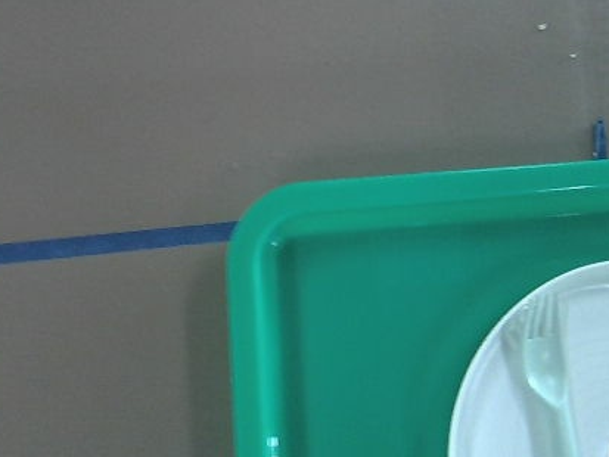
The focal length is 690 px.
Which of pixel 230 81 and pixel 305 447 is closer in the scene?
pixel 305 447

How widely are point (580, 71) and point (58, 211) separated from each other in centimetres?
29.6

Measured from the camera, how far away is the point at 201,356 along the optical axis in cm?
35.3

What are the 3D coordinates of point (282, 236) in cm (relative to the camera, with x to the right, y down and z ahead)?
(-1.1, 0.4, 34.5)

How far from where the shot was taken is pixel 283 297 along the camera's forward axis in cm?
34.8

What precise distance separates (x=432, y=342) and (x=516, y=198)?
8.5 centimetres

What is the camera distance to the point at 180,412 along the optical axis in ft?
1.153

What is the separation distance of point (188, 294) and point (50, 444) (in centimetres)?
10.1

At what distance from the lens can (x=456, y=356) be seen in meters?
0.355

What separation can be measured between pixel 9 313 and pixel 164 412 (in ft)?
0.306

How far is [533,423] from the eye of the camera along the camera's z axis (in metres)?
0.340

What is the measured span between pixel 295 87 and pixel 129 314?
0.149 meters

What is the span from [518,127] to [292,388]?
0.188 metres

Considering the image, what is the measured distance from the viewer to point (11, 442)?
0.343m

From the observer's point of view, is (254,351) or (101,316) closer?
(254,351)

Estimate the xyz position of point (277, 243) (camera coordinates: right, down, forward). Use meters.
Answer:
(-0.013, 0.008, 0.347)

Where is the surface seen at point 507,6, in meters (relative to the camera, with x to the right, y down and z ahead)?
(0.114, -0.125, 0.386)

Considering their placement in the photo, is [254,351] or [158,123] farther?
[158,123]

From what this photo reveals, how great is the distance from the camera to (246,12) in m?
0.369

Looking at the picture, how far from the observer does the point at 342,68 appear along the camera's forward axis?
373mm

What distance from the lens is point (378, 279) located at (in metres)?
0.354
